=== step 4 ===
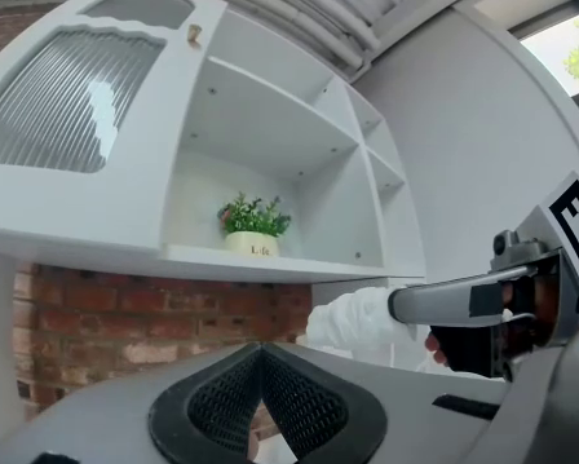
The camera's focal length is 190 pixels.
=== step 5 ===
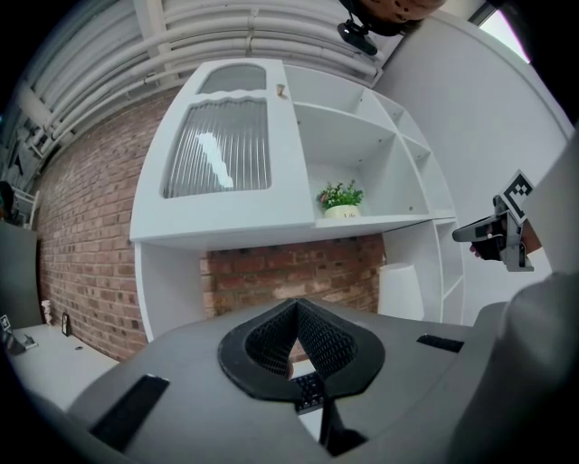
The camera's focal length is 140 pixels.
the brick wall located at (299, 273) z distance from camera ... 0.497m
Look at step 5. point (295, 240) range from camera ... 0.383m
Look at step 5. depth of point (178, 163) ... 0.180m
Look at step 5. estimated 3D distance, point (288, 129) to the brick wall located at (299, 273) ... 0.445m
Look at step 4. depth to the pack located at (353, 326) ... 0.151m
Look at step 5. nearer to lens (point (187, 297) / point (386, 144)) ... Point (187, 297)
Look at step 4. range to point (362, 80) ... 1.263m
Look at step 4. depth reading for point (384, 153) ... 0.724m
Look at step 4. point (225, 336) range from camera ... 0.429m
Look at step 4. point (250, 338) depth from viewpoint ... 0.470m
